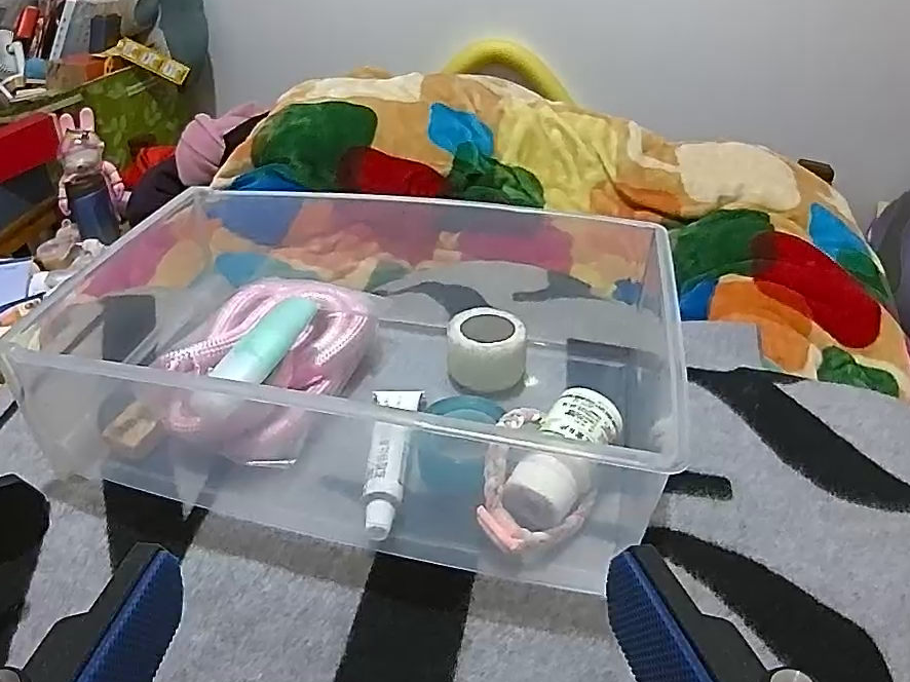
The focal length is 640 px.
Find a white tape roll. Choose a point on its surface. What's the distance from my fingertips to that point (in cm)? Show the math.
Where the fingertips would meet: at (391, 566), depth ~ 12.9 cm
White tape roll: at (485, 337), depth ~ 30.1 cm
Ahead = object depth - fingertip depth = 30.1 - 12.9 = 17.2 cm
Right of the fingertips ~ 4.6 cm
Down from the fingertips ~ -6.3 cm
Total distance = sqrt(ahead**2 + right**2 + down**2) = sqrt(17.2**2 + 4.6**2 + (-6.3)**2) = 18.9 cm
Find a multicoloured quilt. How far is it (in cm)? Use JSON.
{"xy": [770, 249], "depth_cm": 59.2}
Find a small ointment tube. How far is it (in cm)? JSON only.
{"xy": [388, 453], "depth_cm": 19.0}
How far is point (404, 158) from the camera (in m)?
0.748
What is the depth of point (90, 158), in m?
1.080
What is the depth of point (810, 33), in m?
1.155
